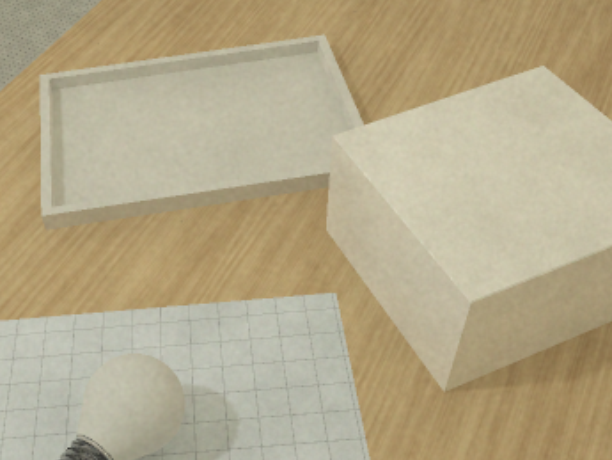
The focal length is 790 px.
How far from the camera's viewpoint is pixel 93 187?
55.8cm

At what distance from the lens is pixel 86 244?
0.524 metres

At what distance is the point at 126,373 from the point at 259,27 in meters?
0.408

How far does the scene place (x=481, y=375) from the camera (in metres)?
0.460

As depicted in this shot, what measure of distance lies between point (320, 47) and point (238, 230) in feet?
0.674

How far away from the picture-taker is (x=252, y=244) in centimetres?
52.8

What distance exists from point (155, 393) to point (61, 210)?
0.192 metres

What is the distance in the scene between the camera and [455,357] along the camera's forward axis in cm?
42.7

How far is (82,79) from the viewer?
0.637 metres

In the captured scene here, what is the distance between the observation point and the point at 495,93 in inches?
19.98

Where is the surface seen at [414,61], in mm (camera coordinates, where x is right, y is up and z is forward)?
(88, 138, 673)

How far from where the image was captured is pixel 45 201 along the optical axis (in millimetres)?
532

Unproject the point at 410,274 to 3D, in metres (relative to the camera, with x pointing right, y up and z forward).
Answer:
(0.057, -0.025, 0.443)

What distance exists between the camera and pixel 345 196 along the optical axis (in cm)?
49.0

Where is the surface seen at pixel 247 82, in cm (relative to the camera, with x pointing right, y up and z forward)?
(-4.8, 12.0, 64.6)
